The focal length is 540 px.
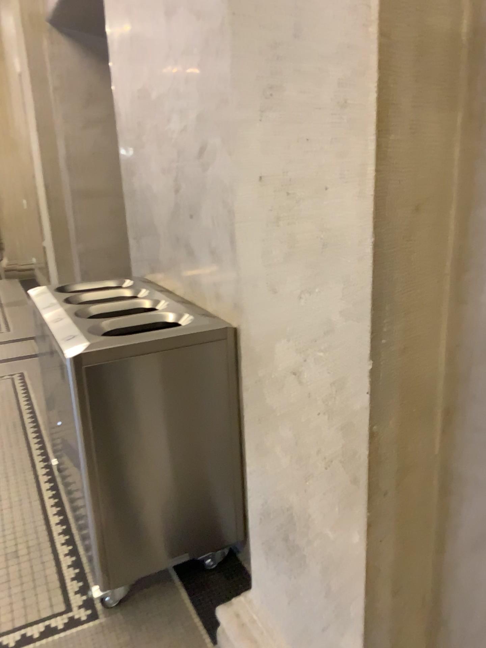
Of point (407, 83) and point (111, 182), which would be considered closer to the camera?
point (407, 83)

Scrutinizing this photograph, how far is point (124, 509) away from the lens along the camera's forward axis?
1863 mm

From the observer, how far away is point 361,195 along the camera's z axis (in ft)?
2.95

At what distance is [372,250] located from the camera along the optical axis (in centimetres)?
91

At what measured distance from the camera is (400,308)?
3.18 ft

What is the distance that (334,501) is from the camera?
1145 millimetres

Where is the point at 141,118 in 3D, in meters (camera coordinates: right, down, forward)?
(-0.47, -0.93, 2.47)

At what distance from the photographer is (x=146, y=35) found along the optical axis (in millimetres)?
2244

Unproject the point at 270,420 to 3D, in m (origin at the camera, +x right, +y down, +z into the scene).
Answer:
(0.07, 0.25, 1.35)

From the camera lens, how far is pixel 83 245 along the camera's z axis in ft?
15.7

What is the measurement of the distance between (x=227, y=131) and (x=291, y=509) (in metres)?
0.97

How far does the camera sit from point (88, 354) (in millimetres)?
1687

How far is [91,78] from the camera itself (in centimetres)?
434

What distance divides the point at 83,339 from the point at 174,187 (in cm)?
77

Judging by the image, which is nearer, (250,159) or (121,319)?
(250,159)

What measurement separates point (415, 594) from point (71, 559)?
1.56m

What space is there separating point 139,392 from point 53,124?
3554 mm

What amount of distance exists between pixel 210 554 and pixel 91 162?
3.53 meters

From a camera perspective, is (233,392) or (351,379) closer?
(351,379)

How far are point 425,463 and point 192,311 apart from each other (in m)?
1.36

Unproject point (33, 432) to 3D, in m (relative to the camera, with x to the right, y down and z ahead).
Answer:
(-1.31, 0.68, 3.32)

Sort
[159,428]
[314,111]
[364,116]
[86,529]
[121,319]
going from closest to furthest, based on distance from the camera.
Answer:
[364,116] < [314,111] < [159,428] < [121,319] < [86,529]

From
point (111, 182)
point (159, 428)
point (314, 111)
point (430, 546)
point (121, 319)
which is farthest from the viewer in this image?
point (111, 182)
